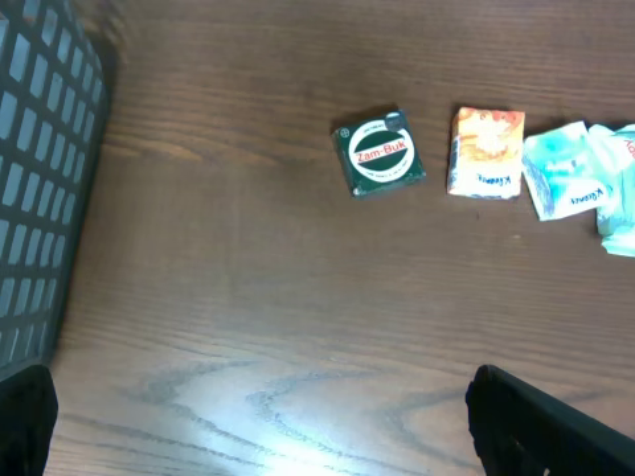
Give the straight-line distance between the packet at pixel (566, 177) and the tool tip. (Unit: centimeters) 37.1
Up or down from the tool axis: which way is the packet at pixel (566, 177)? down
